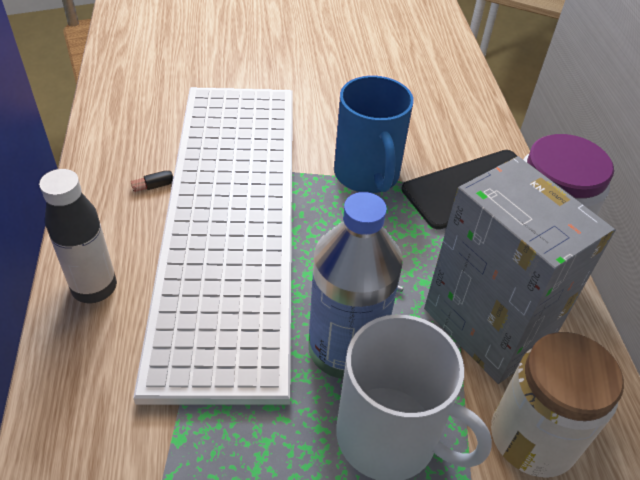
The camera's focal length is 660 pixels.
Operator: Depth reading at the mug at (405, 383) (centimetres)?
Robot: 56.3 cm.
Operator: What's the straight distance from the surface at (252, 101) over to the mug at (405, 383) (centimetres)?
Robot: 41.8 cm.
Operator: Okay, the bottle at (77, 237) versus the surface at (252, 101): which one's closer to the camera?
Robot: The bottle at (77, 237).
Operator: Along the viewing direction, how far away is the surface at (189, 250) (centimetres)?
Robot: 65.3 cm.
Operator: Estimate depth: the plug at (153, 181). Report lengths in centimetres.
Robot: 72.5 cm.
Operator: Measure the bottle at (77, 237) to the keyboard at (225, 257), straight line. Report lengths in centimetres.
Robot: 14.6 cm.
